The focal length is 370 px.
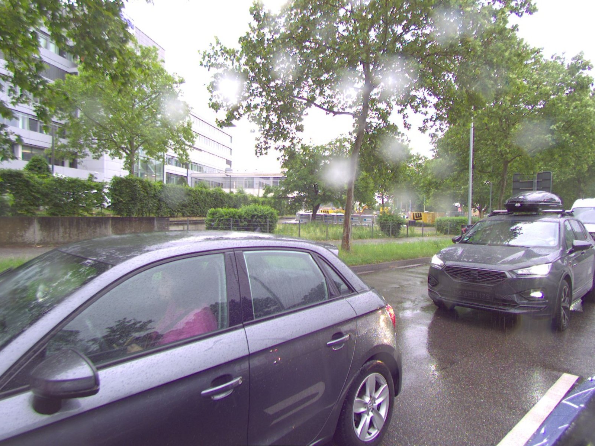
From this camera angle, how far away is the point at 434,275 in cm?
607

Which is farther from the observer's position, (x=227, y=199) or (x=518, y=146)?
(x=227, y=199)

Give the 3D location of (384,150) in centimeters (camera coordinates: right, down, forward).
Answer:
(423, -341, 1827)

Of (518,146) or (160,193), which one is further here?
(518,146)

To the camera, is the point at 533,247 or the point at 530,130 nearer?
the point at 533,247

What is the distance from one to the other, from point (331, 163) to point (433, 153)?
1058 centimetres

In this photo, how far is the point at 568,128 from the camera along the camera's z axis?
21.4 metres

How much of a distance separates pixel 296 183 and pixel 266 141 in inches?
748

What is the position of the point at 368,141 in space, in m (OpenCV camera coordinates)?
(2.96, -3.31, 15.66)

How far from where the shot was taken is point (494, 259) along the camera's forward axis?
5446 millimetres

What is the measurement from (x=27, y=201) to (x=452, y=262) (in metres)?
15.9

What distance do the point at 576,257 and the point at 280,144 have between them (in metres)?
10.8

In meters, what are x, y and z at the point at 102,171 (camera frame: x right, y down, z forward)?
(-27.27, -6.96, 50.11)

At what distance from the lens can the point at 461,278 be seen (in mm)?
5895

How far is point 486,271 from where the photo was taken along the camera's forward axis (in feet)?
17.8

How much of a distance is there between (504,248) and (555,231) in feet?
6.26

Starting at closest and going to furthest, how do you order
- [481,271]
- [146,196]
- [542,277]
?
1. [542,277]
2. [481,271]
3. [146,196]

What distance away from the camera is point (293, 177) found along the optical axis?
3321 cm

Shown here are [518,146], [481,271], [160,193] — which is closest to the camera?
[481,271]

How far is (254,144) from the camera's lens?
546 inches

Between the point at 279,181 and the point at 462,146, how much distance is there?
16.7m

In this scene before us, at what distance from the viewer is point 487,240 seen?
6707mm

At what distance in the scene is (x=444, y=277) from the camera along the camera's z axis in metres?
5.88
